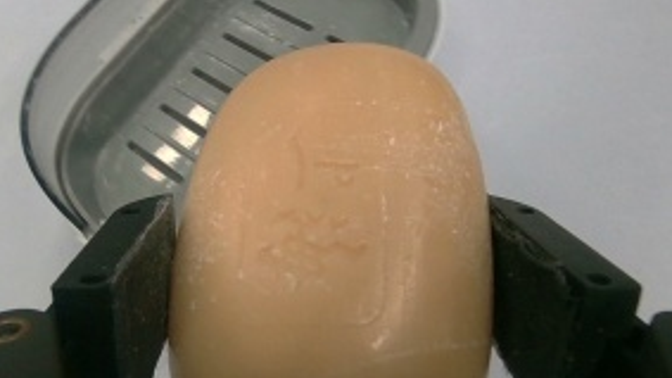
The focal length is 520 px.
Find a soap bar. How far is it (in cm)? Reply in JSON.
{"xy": [333, 281], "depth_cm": 8.0}
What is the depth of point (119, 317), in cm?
7.5
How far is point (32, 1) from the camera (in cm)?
20.5
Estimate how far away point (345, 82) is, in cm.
9.5
